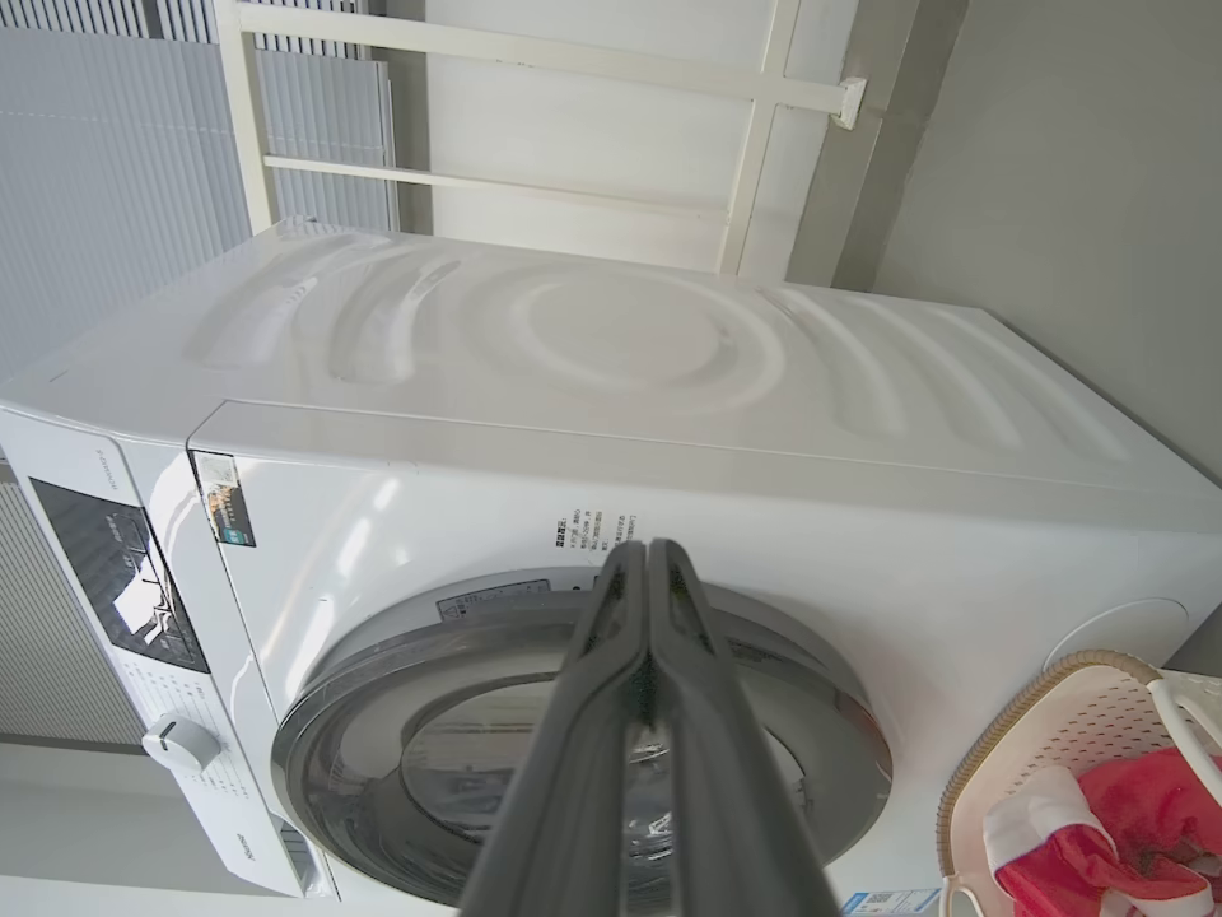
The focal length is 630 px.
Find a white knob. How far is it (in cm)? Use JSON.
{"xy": [178, 743], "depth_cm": 47.9}
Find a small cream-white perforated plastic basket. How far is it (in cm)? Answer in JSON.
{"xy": [1106, 708], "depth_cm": 44.2}
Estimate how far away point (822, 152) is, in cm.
115.2
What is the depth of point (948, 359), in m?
0.633
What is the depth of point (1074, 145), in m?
0.645
